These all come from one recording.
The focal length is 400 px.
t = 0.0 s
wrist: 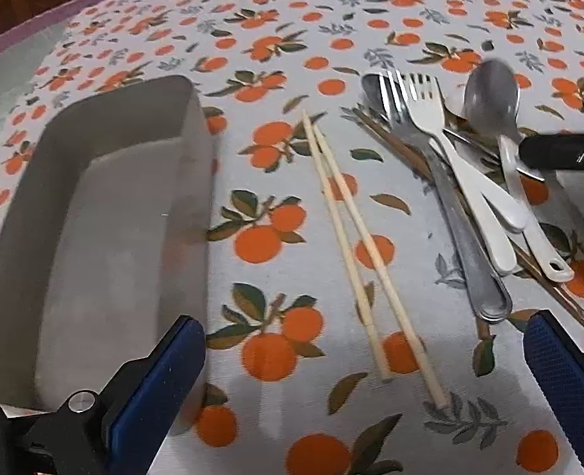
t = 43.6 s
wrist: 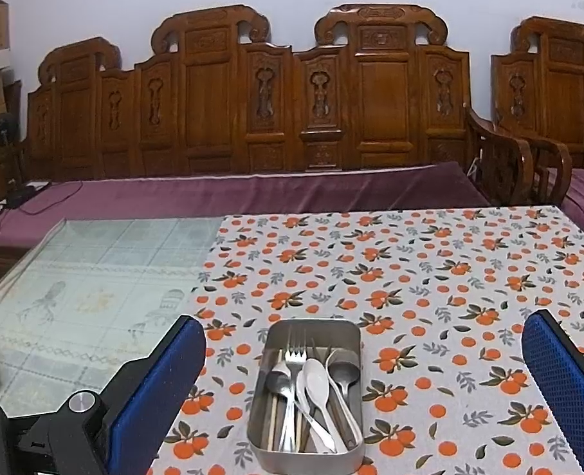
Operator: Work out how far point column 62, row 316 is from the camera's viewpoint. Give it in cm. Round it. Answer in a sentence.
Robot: Point column 62, row 316 sits about 66cm away.
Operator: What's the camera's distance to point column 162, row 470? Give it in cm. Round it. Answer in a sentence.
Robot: Point column 162, row 470 sits about 39cm away.
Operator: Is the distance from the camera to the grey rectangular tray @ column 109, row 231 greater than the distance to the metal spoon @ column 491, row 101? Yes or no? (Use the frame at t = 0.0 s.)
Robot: Yes
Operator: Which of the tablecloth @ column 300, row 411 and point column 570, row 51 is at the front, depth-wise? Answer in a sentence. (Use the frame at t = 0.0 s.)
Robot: The tablecloth @ column 300, row 411 is nearer.
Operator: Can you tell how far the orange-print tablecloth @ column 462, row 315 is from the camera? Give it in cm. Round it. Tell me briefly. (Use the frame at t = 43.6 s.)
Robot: Depth: 57cm.
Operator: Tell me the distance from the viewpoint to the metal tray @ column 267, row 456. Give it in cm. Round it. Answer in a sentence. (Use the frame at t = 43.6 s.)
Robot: The depth is 36cm.
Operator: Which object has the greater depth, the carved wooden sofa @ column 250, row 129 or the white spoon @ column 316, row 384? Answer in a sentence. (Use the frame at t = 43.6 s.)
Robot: The carved wooden sofa is further away.
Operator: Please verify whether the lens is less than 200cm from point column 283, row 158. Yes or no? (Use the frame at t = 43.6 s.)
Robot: Yes
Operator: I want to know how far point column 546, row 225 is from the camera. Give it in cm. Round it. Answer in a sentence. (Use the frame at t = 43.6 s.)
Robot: The camera is 78cm from point column 546, row 225.
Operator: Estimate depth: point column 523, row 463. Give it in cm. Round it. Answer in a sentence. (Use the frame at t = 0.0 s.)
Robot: I'd estimate 13cm.
